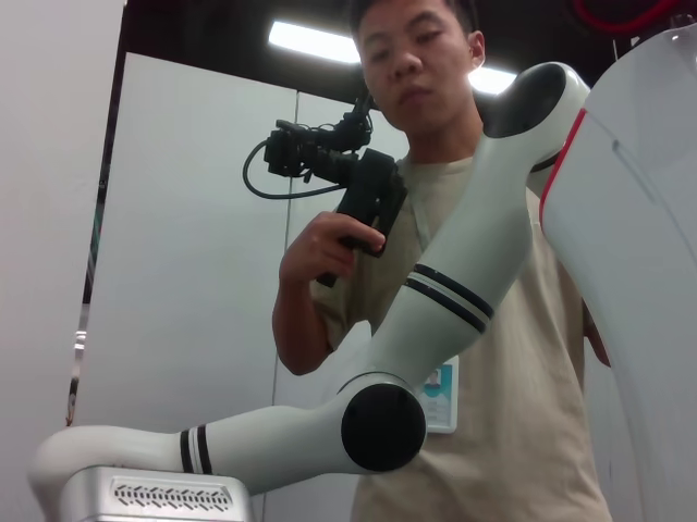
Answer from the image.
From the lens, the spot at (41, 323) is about 0.77 meters away.
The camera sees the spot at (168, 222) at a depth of 1.24 meters.
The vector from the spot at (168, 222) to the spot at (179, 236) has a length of 0.03 meters.
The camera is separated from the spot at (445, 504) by 0.74 meters.
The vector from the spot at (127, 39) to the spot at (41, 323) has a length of 2.85 meters.
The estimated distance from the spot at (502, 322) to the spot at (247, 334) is 0.60 meters.
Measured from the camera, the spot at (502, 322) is 0.76 meters away.
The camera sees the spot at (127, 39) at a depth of 3.27 meters.
